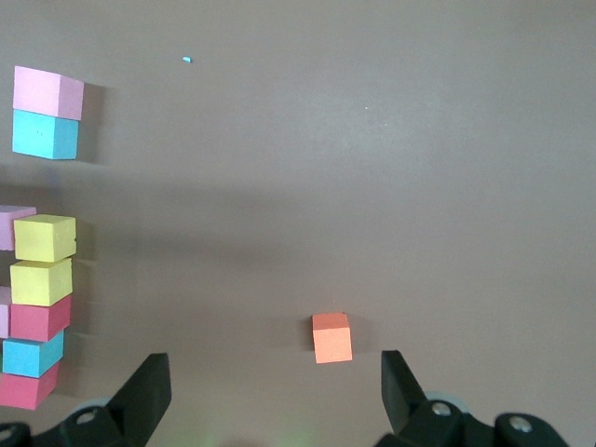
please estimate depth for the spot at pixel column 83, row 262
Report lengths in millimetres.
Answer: Roughly 616 millimetres.
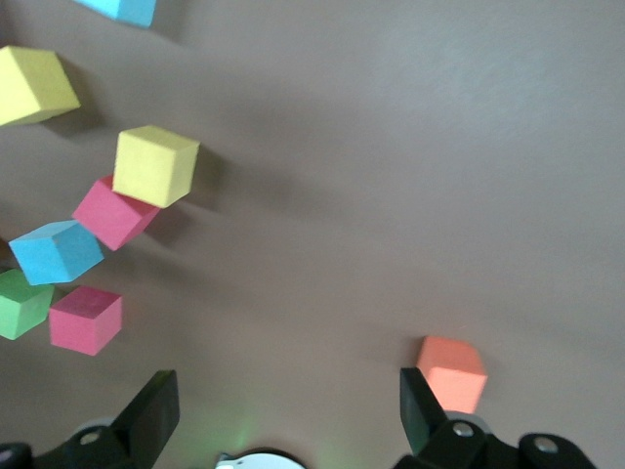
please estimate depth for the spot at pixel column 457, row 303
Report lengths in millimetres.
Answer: Roughly 460 millimetres.
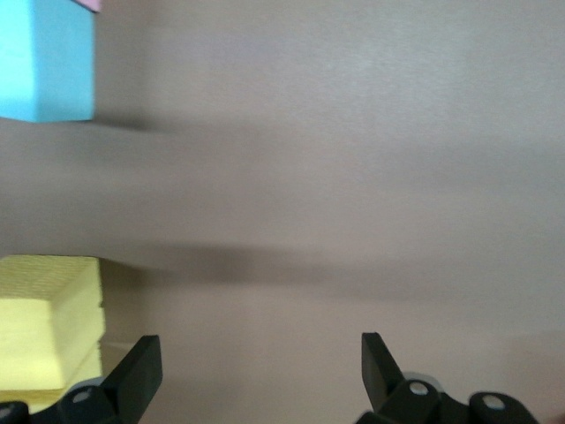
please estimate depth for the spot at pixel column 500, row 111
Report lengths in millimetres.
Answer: Roughly 230 millimetres.
